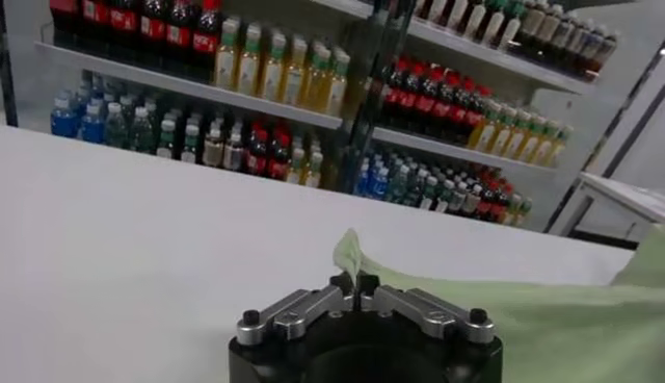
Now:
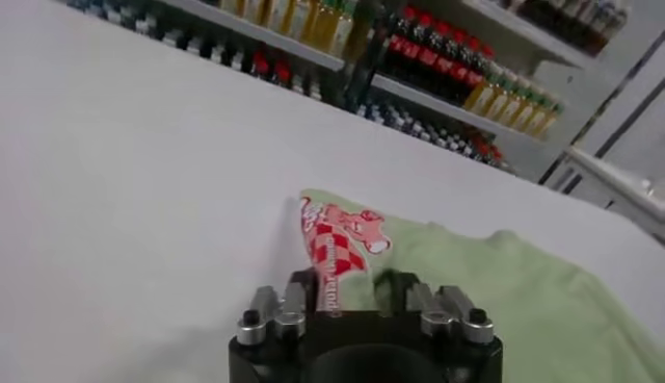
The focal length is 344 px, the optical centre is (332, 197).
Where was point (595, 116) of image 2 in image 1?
[604, 137]
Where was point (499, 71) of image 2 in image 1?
[497, 107]
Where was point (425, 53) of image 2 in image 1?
[421, 100]
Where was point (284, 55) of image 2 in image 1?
[281, 118]
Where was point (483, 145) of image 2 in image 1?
[492, 180]
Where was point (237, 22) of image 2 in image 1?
[233, 96]
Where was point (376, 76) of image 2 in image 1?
[376, 129]
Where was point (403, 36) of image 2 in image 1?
[398, 88]
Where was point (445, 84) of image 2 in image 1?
[445, 127]
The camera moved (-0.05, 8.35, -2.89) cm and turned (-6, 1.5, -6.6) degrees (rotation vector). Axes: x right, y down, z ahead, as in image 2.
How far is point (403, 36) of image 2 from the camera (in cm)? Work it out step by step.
In image 1: (398, 88)
Lens distortion: small
Corrected for the turn = (398, 88) rotated by (6, -1.5, 6.6) degrees = (406, 56)
Shift in y = 56 - 36 = 20 px
Pixels from centre = 56 - 197 = -141 px
Depth = (focal length * move down - pixels from centre * move ahead) / shift = (344 * 8.35 - (-141) * (-2.89)) / 20 = (2872.4 - 407.49) / 20 = 2464.91 / 20 = 123.2 cm
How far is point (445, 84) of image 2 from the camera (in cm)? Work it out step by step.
In image 1: (445, 127)
Lens distortion: small
Corrected for the turn = (445, 127) rotated by (6, -1.5, 6.6) degrees = (447, 103)
Shift in y = 103 - 84 = 19 px
Pixels from centre = 103 - 197 = -94 px
Depth = (focal length * move down - pixels from centre * move ahead) / shift = (344 * 8.35 - (-94) * (-2.89)) / 19 = (2872.4 - 271.66) / 19 = 2600.74 / 19 = 136.9 cm
